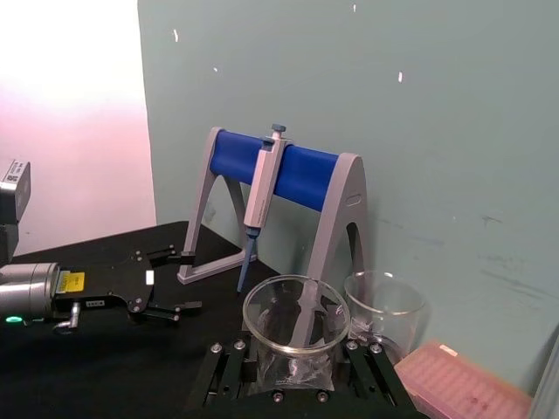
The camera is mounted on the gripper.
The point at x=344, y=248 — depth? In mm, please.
537 mm.
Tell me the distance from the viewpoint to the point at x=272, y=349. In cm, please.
The point at x=272, y=349 sits about 13.5 cm away.
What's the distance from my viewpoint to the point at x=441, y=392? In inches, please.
The depth is 13.9 in.
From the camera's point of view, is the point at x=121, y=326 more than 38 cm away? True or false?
True.
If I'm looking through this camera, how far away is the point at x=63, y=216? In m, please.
It's roughly 0.995 m from the lens.
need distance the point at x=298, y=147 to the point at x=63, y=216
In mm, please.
roughly 856 mm
